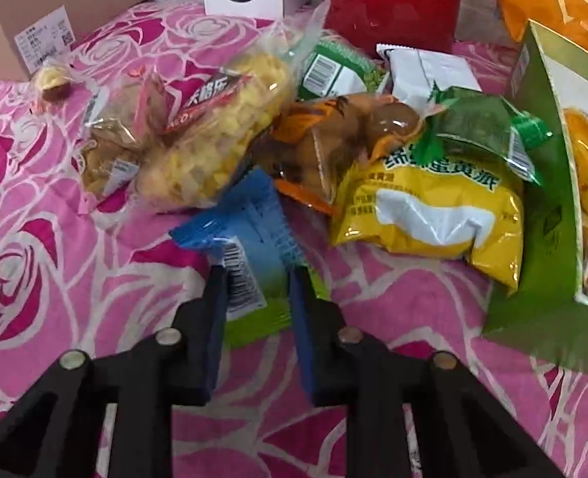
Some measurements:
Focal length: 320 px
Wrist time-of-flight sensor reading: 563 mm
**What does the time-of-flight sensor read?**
563 mm

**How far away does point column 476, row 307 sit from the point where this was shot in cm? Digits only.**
13.3

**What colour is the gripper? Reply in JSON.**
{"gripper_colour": "black"}

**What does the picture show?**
A black gripper reaches toward a blue and green packet on a pink rose-patterned cloth, with other packaged snacks and boxes around it.

